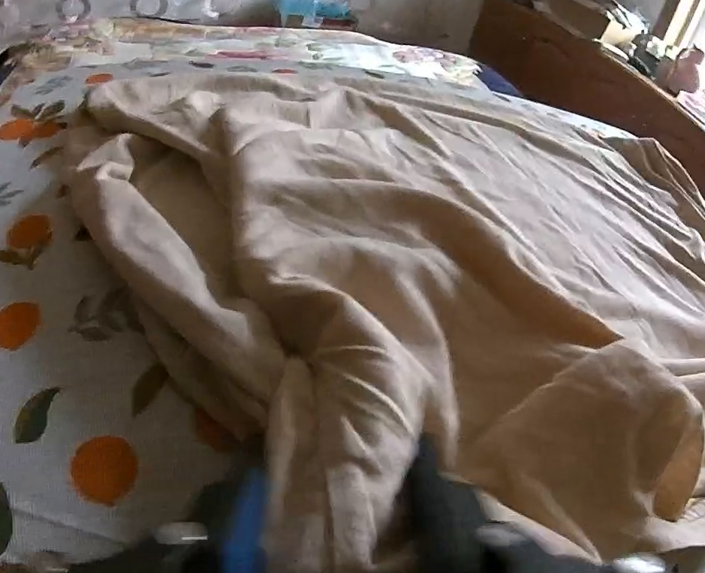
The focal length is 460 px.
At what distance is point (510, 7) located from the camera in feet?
5.974

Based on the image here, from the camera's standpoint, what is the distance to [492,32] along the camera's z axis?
1.958 meters

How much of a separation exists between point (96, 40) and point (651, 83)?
5.833 ft

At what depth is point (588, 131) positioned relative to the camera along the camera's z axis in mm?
397

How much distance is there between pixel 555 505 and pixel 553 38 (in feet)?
6.783

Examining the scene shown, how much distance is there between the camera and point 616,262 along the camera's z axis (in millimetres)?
238

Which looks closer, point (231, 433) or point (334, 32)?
point (231, 433)

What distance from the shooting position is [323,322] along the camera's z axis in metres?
0.127

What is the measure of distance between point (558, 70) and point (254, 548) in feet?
6.728

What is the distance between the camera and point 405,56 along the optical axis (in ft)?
4.220

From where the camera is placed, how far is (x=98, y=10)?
1472 millimetres

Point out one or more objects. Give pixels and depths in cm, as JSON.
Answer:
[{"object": "wooden cabinet", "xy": [639, 94], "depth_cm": 134.6}]

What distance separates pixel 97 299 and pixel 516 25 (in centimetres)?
223.5

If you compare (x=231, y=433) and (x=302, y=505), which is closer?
(x=302, y=505)

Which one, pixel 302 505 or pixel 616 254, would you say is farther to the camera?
pixel 616 254

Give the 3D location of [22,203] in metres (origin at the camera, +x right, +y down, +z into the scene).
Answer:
(-0.153, -0.044, 0.176)

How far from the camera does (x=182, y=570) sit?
0.064 m

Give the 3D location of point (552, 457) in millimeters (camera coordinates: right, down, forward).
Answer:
(60, 49, 122)
